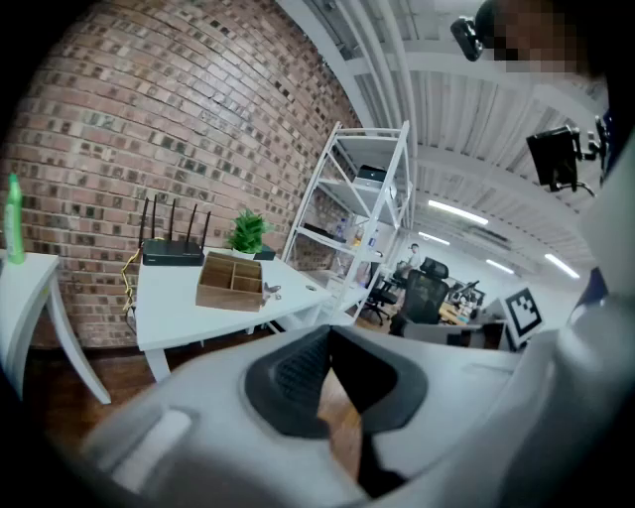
1. Which lies at the greater depth: pixel (258, 148) or pixel (328, 267)?
Pixel (328, 267).
2. Pixel (384, 313) and pixel (212, 281): distance?
~271.7 cm.
3. What is the true 3D distance from pixel (239, 154) to pixel (332, 281)?
~102.5 cm.
4. what depth is pixel (239, 154) at
~66.3 cm.
5. Quick one: depth of pixel (212, 281)?
~43.5 cm.
6. How far from the camera would you say pixel (332, 281) is?
~112.2 cm.
